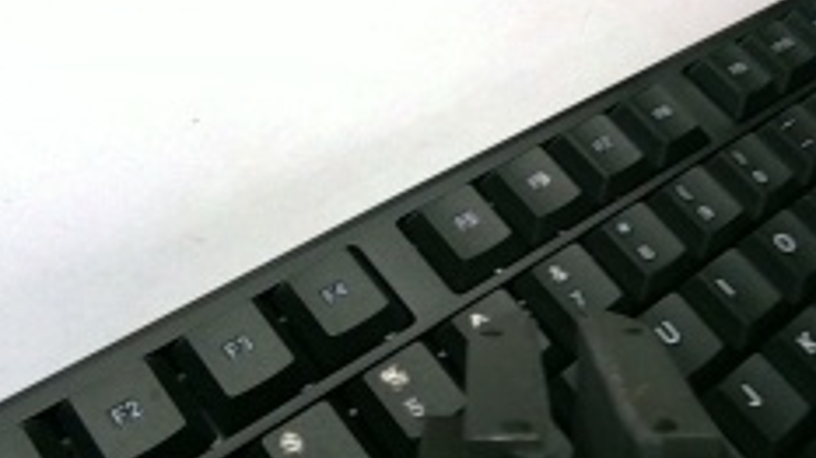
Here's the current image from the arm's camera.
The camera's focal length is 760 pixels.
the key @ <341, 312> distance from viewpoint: 129 millimetres
